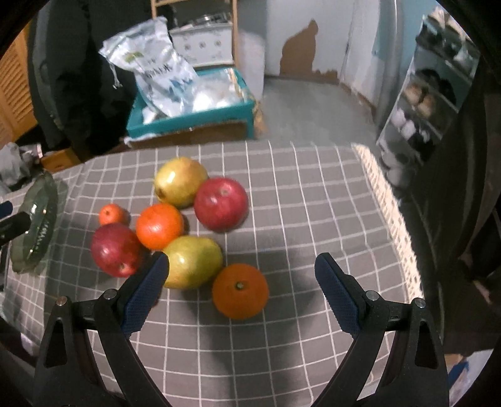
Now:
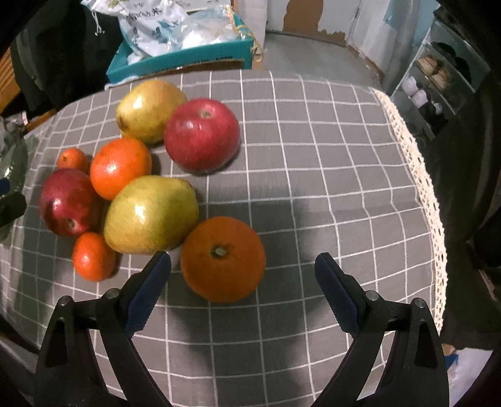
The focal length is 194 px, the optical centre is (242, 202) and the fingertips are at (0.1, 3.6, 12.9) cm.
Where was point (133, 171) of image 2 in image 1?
[173, 231]
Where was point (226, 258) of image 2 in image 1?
[243, 289]
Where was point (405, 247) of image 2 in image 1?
[377, 276]
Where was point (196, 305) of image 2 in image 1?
[220, 323]
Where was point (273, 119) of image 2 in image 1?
[272, 185]
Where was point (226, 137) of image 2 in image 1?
[239, 207]
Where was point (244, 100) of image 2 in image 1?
[250, 169]
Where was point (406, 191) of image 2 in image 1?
[379, 232]
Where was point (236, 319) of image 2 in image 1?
[249, 333]
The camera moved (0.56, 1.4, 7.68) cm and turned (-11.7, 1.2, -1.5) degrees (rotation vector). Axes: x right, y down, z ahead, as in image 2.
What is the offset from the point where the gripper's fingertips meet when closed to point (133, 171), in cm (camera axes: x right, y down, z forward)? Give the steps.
Same point in image 1: (173, 231)
Lens distortion: too large to triangulate
Estimated depth ≈ 14.8 cm
Right of the camera ≈ -9.4 cm
Down from the camera ≈ -2.7 cm
Offset = (right, down, depth) − fingertips = (-9.4, -2.7, 14.8) − (0.1, 3.6, 12.9) = (-9.5, -6.3, 1.9) cm
Between the fingers? no
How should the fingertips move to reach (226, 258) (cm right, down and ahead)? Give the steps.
Same point in image 1: (243, 289)
Lens distortion: too large to triangulate
Estimated depth ≈ 11.6 cm
Right of the camera = (x − centre x) × depth ÷ focal length = (226 − 242) × 11.6 ÷ 194 = -1.0 cm
Down from the camera = (y − centre y) × depth ÷ focal length = (258 − 202) × 11.6 ÷ 194 = 3.3 cm
Offset = (right, down, depth) − fingertips = (-1.0, 3.3, 11.6) − (0.1, 3.6, 12.9) = (-1.1, -0.3, -1.3) cm
Between the fingers? yes
